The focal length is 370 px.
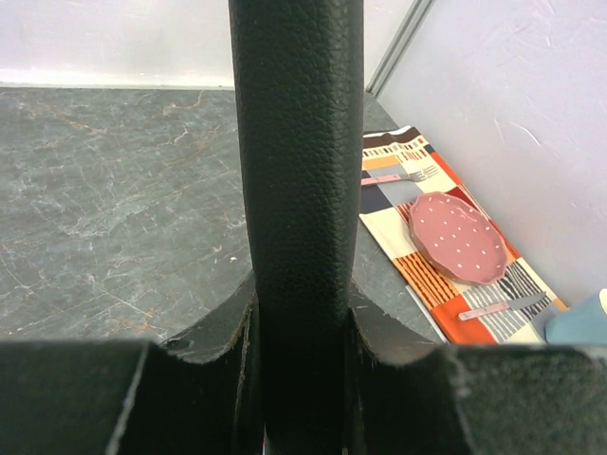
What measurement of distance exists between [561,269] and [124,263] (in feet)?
2.380

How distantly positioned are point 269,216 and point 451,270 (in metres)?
0.554

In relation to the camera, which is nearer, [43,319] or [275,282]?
[275,282]

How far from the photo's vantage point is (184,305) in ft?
1.385

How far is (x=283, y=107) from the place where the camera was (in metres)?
0.080

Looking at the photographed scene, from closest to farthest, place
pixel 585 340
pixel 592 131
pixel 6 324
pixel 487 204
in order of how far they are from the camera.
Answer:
1. pixel 6 324
2. pixel 585 340
3. pixel 592 131
4. pixel 487 204

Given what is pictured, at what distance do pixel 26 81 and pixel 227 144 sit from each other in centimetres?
29.7

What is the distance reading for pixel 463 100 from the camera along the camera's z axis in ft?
2.504

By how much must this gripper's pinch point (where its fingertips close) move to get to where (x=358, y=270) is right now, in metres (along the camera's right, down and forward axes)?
(0.074, 0.043, 0.398)

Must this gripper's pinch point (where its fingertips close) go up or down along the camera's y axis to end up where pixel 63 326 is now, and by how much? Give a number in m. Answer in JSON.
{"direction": "down", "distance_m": 0.079}

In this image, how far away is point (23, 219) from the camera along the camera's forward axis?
0.414 m

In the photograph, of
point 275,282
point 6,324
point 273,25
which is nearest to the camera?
point 273,25

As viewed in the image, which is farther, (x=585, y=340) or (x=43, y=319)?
(x=585, y=340)

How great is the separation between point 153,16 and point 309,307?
624mm

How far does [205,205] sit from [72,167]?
0.174m

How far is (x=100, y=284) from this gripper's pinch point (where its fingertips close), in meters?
0.342

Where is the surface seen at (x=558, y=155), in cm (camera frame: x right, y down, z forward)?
(43.7, -12.8, 64.5)

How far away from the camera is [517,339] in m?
0.574

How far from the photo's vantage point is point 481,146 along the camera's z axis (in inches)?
29.62

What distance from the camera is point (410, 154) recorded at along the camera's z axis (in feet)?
2.578

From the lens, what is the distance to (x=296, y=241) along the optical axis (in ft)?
0.296

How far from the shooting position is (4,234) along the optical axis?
1.301ft

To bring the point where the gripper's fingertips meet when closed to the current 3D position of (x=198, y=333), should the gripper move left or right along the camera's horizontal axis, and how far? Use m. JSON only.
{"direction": "left", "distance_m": 0.022}

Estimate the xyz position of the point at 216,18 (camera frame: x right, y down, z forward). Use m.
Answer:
(-0.153, -0.348, 0.609)

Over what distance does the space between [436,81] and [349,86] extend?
0.824 meters

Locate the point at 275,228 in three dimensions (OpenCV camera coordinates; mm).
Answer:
(-8, 0, 90)

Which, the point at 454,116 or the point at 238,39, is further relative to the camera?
the point at 454,116
